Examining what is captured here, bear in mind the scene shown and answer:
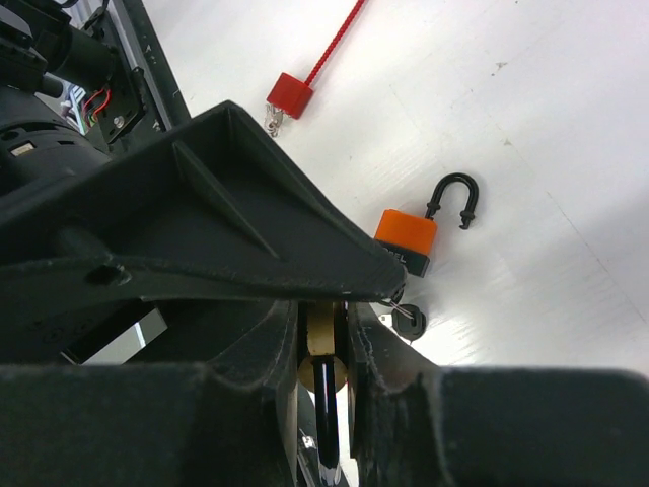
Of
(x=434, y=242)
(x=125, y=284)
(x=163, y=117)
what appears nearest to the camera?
(x=125, y=284)

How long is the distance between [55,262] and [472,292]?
25.9 centimetres

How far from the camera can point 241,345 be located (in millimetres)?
90

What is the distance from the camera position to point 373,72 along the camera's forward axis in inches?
13.48

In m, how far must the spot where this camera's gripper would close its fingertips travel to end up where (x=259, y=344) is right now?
0.061

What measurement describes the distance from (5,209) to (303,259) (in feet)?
0.239

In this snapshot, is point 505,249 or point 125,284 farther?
point 505,249

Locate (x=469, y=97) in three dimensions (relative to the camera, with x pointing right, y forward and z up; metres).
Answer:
(0.108, 0.303, 0.115)

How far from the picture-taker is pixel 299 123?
14.66 inches

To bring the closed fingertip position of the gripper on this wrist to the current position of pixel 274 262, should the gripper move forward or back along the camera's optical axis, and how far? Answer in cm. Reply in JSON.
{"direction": "back", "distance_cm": 4.0}

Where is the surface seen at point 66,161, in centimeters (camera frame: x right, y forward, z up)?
(-9.5, 14.3, 3.1)

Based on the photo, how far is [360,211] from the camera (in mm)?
333

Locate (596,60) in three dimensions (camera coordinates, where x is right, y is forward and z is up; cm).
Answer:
(18.2, 26.6, 12.7)

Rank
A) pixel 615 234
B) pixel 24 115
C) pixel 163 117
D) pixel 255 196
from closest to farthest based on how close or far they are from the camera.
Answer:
pixel 255 196, pixel 24 115, pixel 615 234, pixel 163 117

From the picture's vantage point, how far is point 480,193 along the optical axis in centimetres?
29.1

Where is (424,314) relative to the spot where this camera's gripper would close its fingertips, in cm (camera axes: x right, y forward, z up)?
(7.3, 15.0, -3.1)

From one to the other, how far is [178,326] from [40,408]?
0.148 m

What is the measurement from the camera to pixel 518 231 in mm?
276

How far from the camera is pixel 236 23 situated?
42.4 cm

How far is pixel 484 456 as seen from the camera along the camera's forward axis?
0.098ft

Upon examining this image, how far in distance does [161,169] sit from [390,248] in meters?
0.204

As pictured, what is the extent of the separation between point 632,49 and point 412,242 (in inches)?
7.48

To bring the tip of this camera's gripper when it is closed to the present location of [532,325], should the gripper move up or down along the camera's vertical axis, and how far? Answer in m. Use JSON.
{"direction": "down", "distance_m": 0.033}

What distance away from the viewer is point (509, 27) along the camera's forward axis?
295mm

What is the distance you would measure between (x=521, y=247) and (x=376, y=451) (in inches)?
9.76

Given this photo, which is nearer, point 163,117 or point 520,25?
point 520,25

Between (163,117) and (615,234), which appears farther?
(163,117)
